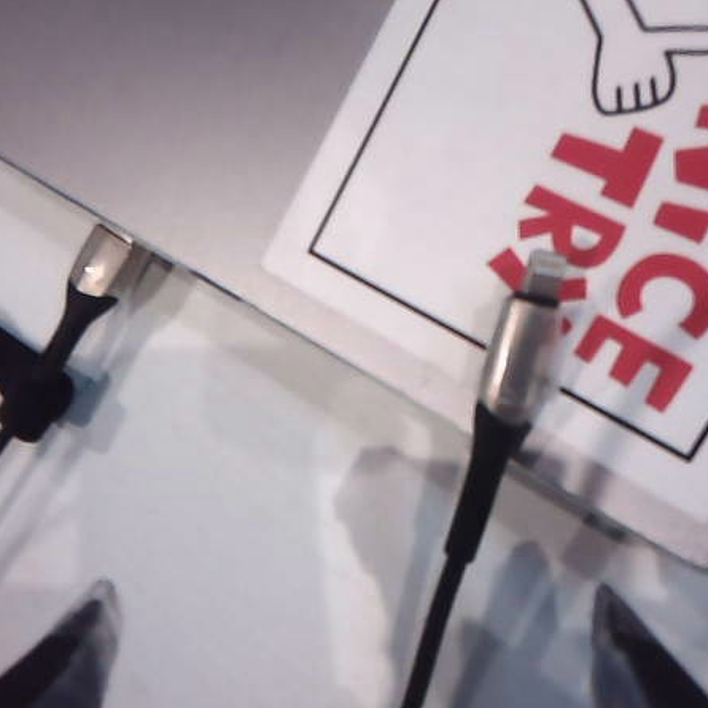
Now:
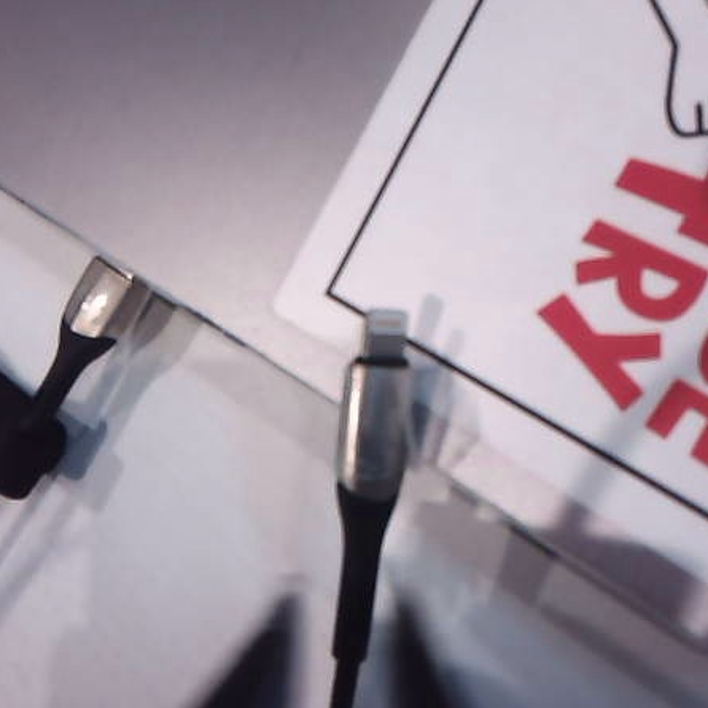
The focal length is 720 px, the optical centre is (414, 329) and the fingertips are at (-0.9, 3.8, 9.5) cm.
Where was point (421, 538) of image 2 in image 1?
[390, 458]
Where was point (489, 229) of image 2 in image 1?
[446, 195]
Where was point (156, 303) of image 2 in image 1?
[153, 265]
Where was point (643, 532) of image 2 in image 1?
[572, 439]
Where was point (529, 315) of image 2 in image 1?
[480, 266]
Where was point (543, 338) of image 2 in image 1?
[492, 284]
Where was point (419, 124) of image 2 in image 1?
[386, 106]
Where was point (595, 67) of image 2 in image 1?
[534, 56]
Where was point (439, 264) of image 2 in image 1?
[406, 225]
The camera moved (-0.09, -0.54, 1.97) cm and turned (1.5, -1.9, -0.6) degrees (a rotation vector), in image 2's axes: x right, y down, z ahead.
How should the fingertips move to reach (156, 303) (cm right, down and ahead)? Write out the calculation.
Match in image 1: (153, 265)
Lens distortion: small
With the camera's turn undone = (153, 265) rotated by (-1.5, 1.9, 0.6) degrees = (181, 282)
Parallax in x = 181 - 156 = 25 px
Pixels from centre = 181 - 414 = -233 px
Depth = (focal length * move right - pixels from centre * move ahead) / parallax = (720 * (-0.09) - (-233) * 1.97) / 25 = (-64.8 - (-459.01)) / 25 = 394.21 / 25 = 15.8 cm
Right of the camera = (x - centre x) * depth / focal length = (156 - 414) * 15.8 / 720 = -5.7 cm
Down from the camera = (y - centre y) * depth / focal length = (303 - 329) * 15.8 / 720 = -0.6 cm
From the fingertips = (right, down, depth) - fingertips = (-5.7, -0.6, 15.8) - (-0.9, 3.8, 9.5) = (-4.8, -4.4, 6.3) cm
Would closing now pinch that exact spot? no
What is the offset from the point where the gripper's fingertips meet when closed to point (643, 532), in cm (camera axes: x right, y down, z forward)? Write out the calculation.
Match in image 1: (572, 439)
Lens distortion: small
With the camera's turn undone = (572, 439) rotated by (-1.5, 1.9, 0.6) degrees = (597, 461)
Parallax in y = 461 - 532 = -71 px
Pixels from centre = 461 - 329 = 132 px
Depth = (focal length * move down - pixels from centre * move ahead) / parallax = (720 * (-0.54) - 132 * 1.97) / (-71) = (-388.8 - 260.04) / (-71) = -648.84 / (-71) = 9.1 cm
Right of the camera = (x - centre x) * depth / focal length = (643 - 414) * 9.1 / 720 = 2.9 cm
Down from the camera = (y - centre y) * depth / focal length = (532 - 329) * 9.1 / 720 = 2.6 cm
From the fingertips = (right, down, depth) - fingertips = (2.9, 2.6, 9.1) - (-0.9, 3.8, 9.5) = (3.8, -1.2, -0.4) cm
Would closing now pinch that exact spot? maybe
